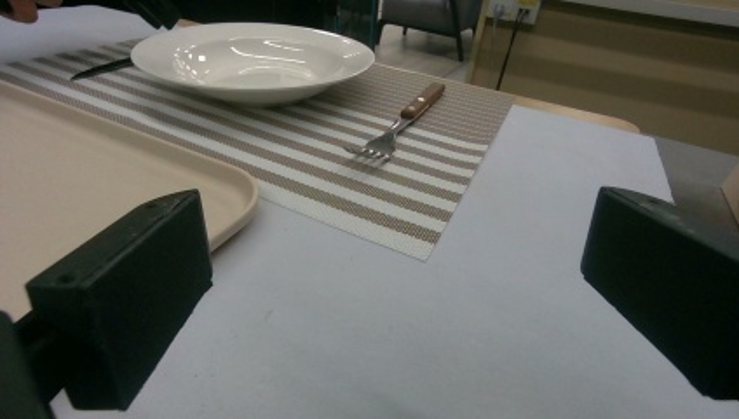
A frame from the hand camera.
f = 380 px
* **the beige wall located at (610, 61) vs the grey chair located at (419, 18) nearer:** The beige wall
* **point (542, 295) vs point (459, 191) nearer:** Point (542, 295)
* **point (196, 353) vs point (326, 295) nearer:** Point (196, 353)
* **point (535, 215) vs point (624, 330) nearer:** Point (624, 330)
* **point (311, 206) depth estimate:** 22cm
